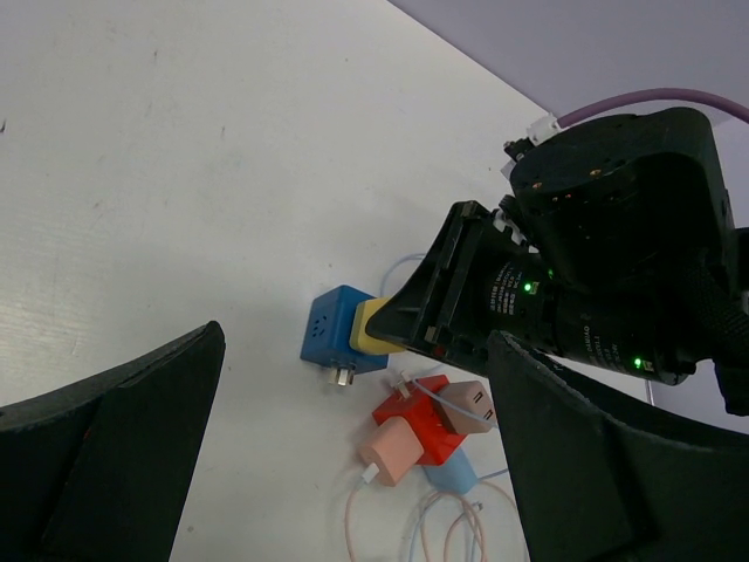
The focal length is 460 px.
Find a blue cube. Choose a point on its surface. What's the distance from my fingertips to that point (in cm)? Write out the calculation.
Where the fingertips would meet: pixel (354, 338), depth ≈ 14.9 cm
Blue cube: pixel (325, 348), depth ≈ 37.8 cm
Ahead = object depth - fingertip depth = 37.8 - 14.9 = 22.9 cm
Right of the fingertips ≈ -3.3 cm
Down from the fingertips ≈ 3.5 cm
Straight-line distance = sqrt(ahead^2 + right^2 + down^2) = sqrt(22.9^2 + (-3.3)^2 + 3.5^2) = 23.4 cm
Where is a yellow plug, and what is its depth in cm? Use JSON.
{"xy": [363, 342], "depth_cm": 35.8}
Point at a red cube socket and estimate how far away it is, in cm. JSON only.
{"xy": [417, 409], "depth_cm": 40.1}
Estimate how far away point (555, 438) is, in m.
0.09
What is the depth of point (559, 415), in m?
0.09
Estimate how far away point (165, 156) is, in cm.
39.5
